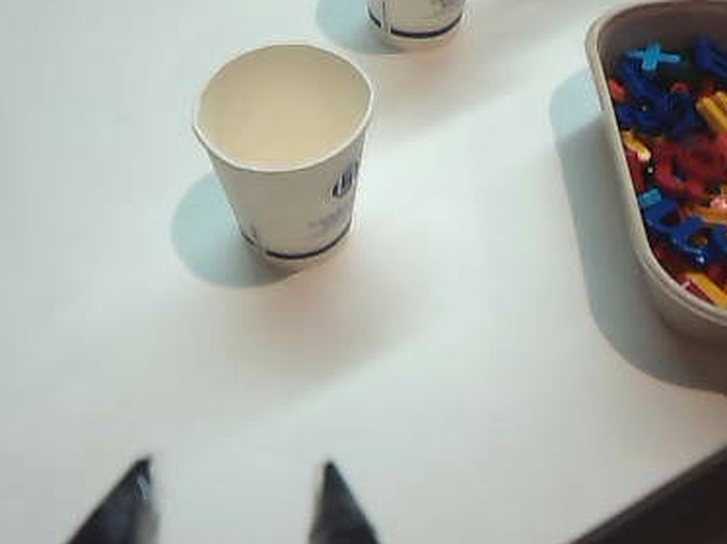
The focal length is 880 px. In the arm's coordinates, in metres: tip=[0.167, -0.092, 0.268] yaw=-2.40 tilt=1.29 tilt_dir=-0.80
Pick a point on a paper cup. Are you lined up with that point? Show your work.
Paper cup: at (284, 113)
Going straight down, the gripper lands: below the image
Error right in the image ~ -0.028 m
Error up in the image ~ 0.256 m
Image right, in the arm's axes = (cos(yaw), sin(yaw)) = (cos(-2.40), sin(-2.40)) = (-0.737, -0.675)
Image up, in the arm's axes = (-sin(yaw), cos(yaw)) = (0.675, -0.737)
Move = error right * image right + error up * image up = -0.028 * (-0.737, -0.675) + 0.256 * (0.675, -0.737) = (0.193, -0.170) m
Target = tip + move = (0.167, -0.092) + (0.193, -0.170) = (0.360, -0.262) m
Distance to move = sqrt(0.193**2 + (-0.170)**2) = 0.257 m
Lined up (within 0.02 m)? 0.257 >= 0.02, so no
